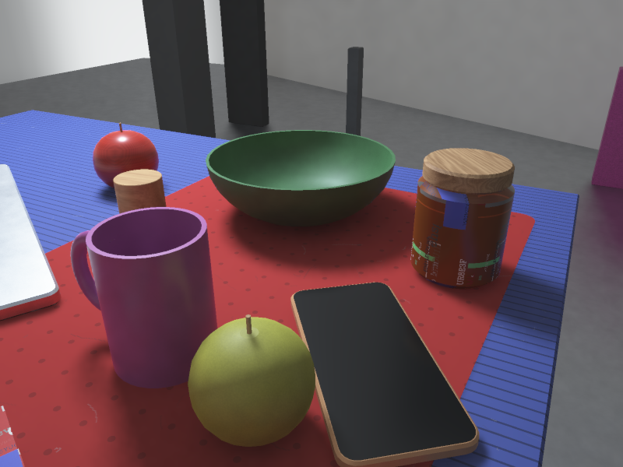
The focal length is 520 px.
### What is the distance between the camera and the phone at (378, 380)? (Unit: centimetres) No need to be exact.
31 cm.

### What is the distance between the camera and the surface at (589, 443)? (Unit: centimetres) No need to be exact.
109 cm.

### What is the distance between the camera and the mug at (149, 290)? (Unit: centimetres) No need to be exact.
28 cm.

